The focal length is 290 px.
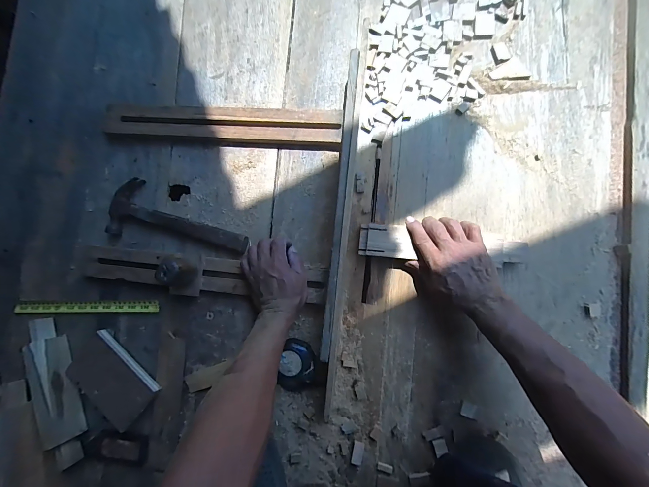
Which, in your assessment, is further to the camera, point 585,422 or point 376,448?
point 376,448

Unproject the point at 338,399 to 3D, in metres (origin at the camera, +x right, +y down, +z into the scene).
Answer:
(0.023, 0.256, 0.484)

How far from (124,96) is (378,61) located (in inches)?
19.37

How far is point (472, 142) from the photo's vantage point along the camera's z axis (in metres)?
0.495

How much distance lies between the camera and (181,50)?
0.578 m

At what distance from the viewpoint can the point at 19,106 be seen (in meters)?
0.609

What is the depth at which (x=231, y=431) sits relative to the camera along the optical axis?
0.273 m

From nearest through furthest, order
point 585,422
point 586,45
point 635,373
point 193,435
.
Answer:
point 193,435 → point 585,422 → point 635,373 → point 586,45

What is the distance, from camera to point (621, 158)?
47.8 centimetres

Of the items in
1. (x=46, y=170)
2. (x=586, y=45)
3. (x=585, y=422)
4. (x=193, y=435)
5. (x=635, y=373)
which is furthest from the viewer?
(x=46, y=170)

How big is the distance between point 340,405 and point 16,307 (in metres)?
0.644

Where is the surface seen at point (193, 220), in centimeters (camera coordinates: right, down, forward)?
(-23.6, -4.2, 53.0)

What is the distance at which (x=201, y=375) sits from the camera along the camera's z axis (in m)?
0.521

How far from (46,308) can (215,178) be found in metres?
0.416

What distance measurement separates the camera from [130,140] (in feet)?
1.866

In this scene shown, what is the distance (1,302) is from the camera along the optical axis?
592mm

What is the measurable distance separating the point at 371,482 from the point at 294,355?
0.235 metres

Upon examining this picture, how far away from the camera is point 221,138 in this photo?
533 mm

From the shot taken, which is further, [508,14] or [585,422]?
[508,14]

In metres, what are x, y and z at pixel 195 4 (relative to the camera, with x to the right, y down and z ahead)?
(-0.259, -0.478, 0.588)

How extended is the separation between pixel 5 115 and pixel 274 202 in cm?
60.8

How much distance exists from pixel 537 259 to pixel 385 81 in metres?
0.390

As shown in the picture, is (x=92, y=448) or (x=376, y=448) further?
(x=92, y=448)
